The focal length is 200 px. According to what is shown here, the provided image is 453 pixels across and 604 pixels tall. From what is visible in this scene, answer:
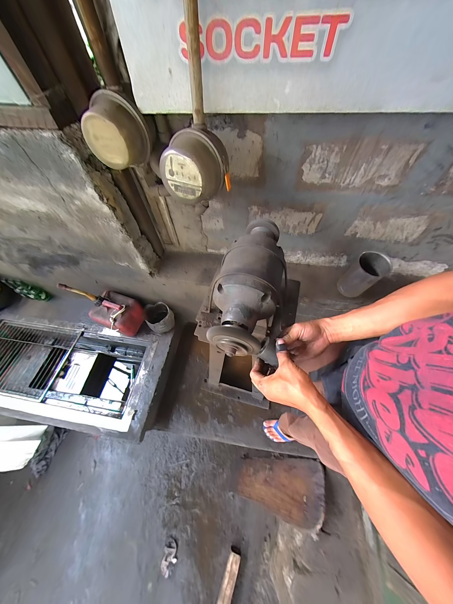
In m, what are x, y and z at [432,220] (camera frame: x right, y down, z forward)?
(0.796, -0.317, 0.768)

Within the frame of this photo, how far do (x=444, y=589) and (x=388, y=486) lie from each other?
7.5 centimetres

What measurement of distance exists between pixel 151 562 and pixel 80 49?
2.77m

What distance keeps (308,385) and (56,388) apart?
1.76m

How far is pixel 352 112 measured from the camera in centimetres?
51.6

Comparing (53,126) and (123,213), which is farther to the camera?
(123,213)

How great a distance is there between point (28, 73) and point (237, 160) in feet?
1.83

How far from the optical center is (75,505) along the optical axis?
1.69 m

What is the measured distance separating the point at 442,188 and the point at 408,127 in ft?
0.88

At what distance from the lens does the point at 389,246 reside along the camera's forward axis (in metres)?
0.89

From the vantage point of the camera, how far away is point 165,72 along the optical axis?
18.93 inches

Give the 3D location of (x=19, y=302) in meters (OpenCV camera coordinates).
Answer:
(-1.594, 0.003, 1.529)

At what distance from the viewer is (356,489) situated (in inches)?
11.00

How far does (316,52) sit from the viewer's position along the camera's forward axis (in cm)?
44.5

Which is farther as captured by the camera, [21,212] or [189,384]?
[189,384]

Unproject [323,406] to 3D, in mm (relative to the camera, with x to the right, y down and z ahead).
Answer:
(162, 174, 330)

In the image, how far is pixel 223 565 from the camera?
1.44m

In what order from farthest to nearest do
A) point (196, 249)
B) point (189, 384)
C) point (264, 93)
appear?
point (189, 384), point (196, 249), point (264, 93)

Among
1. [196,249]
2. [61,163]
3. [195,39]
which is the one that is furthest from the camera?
[196,249]

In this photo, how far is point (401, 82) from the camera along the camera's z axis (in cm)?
45.5

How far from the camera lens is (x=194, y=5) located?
0.37 metres

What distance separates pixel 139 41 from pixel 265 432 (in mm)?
1529

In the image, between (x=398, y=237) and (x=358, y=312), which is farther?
(x=398, y=237)
